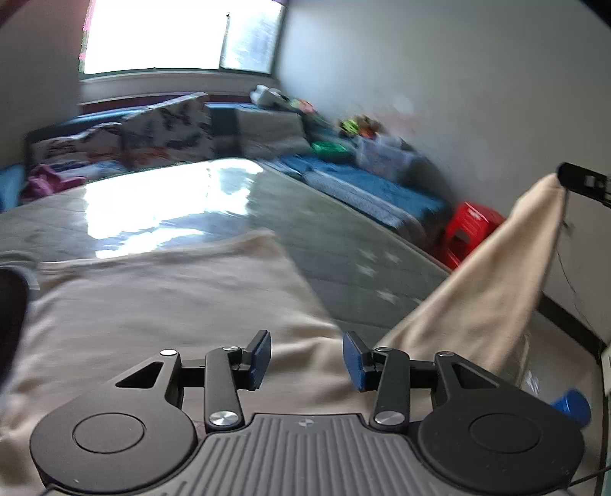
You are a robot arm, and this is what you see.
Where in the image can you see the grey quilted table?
[344, 237]
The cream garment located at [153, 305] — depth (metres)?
0.22 metres
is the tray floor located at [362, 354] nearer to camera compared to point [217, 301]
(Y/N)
The camera can't see the tray floor from here.
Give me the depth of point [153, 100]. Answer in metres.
1.76 metres
